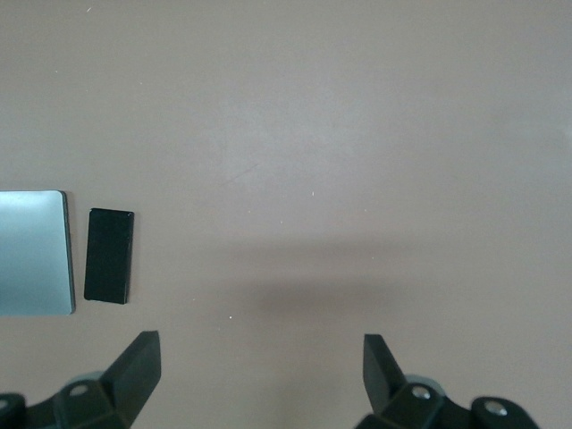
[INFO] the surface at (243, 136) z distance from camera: 0.56 metres.
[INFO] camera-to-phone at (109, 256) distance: 0.57 metres.
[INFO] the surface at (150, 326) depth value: 0.59 metres.
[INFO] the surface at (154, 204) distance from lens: 0.57 metres.
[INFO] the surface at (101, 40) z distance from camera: 0.55 metres.
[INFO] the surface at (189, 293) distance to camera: 0.59 metres.
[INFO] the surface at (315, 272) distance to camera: 0.58 metres.
